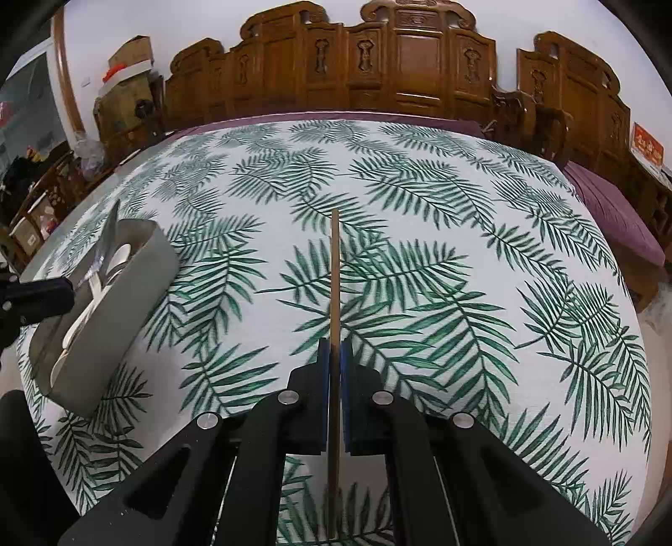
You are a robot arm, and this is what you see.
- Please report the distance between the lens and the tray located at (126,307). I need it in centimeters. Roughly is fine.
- 17 cm
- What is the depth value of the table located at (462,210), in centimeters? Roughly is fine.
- 26 cm
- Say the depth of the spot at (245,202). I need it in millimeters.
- 309 mm
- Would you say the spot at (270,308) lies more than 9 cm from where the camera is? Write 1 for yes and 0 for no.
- 1
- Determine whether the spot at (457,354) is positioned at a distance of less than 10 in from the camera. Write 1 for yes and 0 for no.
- 1
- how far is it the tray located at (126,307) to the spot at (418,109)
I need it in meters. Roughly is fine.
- 1.22 m
